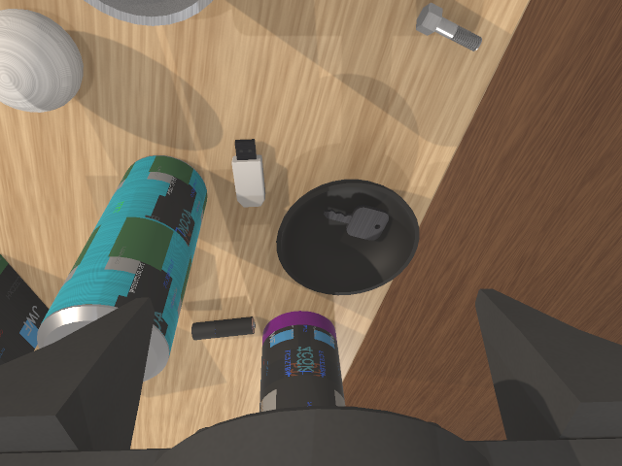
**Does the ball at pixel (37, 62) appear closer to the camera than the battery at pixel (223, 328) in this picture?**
yes

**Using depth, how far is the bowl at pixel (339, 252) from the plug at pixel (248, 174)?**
94 millimetres

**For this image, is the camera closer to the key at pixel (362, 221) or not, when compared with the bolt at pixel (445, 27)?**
no

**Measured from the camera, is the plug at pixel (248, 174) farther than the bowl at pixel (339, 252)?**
no

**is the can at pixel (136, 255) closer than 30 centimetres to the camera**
yes

